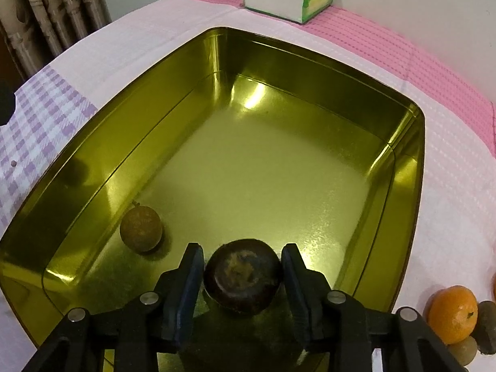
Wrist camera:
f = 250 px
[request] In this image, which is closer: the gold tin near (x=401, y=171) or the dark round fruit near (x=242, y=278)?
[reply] the dark round fruit
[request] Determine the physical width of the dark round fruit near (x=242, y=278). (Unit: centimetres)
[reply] ~3.3 centimetres
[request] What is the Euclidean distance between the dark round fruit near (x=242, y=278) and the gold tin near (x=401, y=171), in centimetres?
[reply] ~11.9 centimetres
